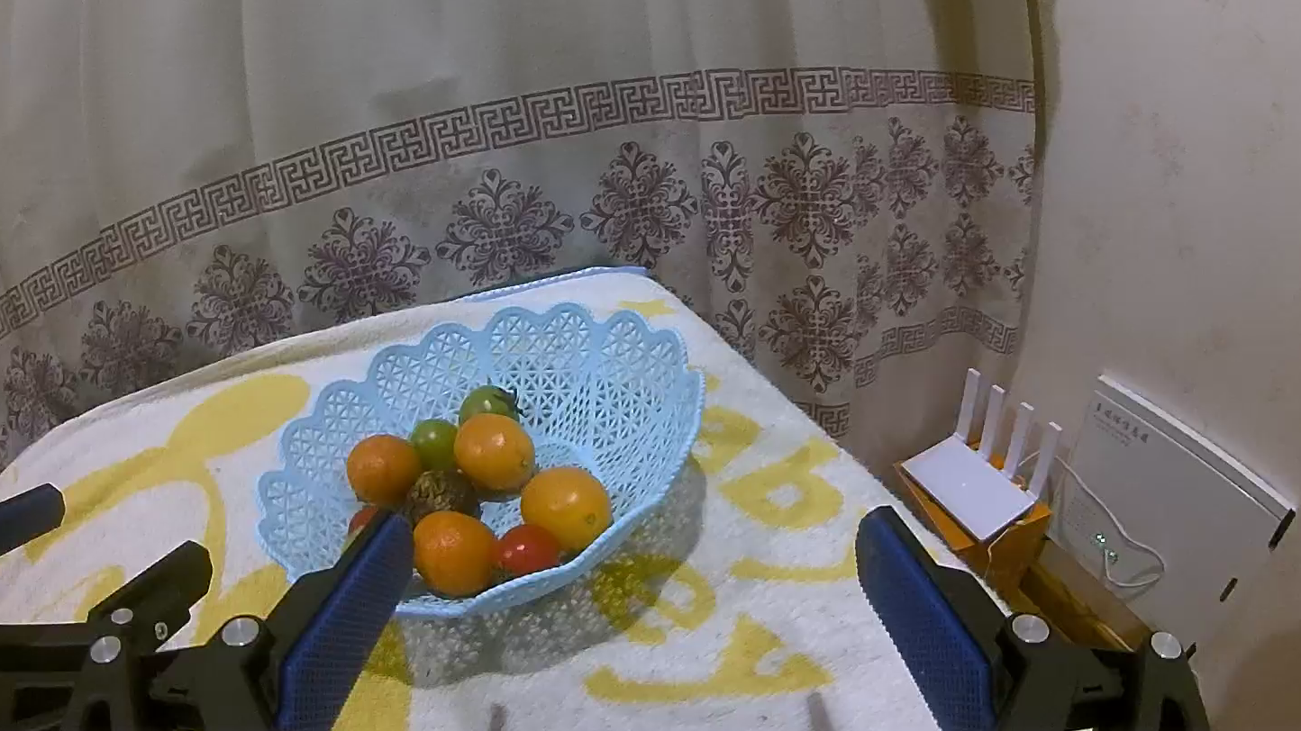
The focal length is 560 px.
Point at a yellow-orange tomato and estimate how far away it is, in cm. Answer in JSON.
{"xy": [493, 446], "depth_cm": 25.4}
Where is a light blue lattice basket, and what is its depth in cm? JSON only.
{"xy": [608, 392], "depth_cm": 30.1}
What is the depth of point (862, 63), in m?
0.553
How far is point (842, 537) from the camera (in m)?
0.215
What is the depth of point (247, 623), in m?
0.061
